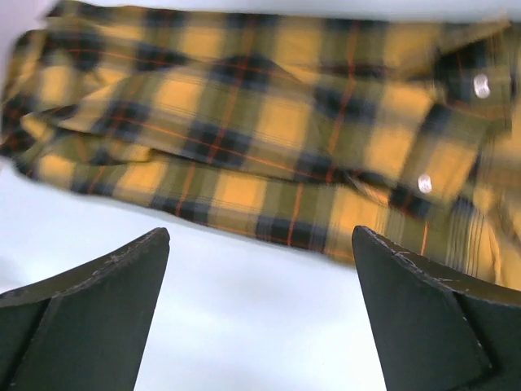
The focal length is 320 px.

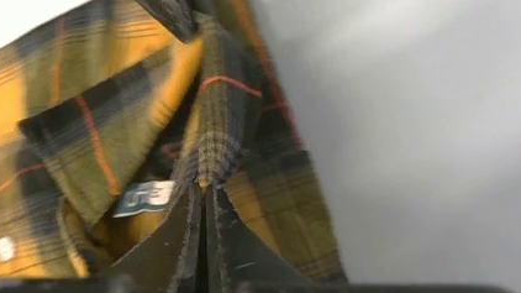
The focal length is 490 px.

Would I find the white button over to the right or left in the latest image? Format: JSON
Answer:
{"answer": "left"}
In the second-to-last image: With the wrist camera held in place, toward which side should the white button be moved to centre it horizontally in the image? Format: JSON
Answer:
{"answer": "left"}
